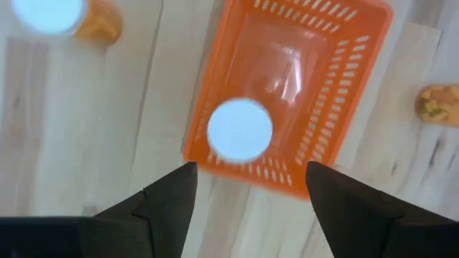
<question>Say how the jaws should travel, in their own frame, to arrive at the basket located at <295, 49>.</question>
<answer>2.0 inches right / 2.0 inches up / 5.3 inches forward</answer>
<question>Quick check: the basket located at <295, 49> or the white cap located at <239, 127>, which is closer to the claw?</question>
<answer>the white cap</answer>
